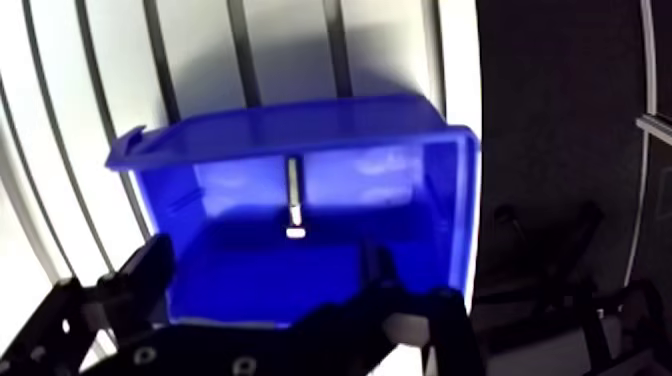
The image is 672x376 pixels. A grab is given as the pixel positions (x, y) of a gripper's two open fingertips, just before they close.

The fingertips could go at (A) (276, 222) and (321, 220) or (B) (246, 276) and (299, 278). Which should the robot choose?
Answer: A

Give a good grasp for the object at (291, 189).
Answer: [[249, 199], [347, 207]]

